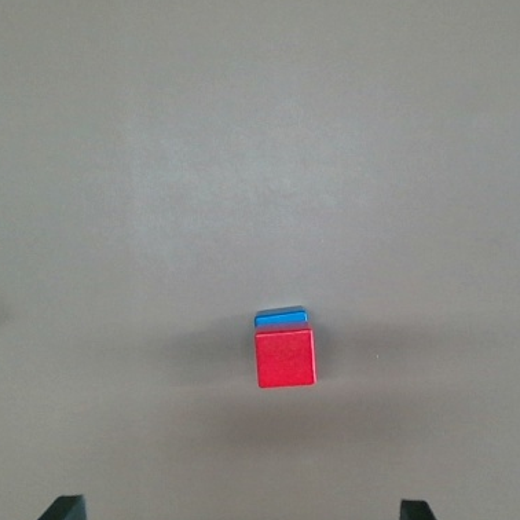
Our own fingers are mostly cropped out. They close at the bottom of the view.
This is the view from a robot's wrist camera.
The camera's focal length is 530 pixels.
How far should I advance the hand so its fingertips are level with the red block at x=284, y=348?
The approach-axis offset between the TCP and the red block at x=284, y=348 is 295 millimeters.
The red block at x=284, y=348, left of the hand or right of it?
Relative to the end effector, the red block at x=284, y=348 falls on the right.
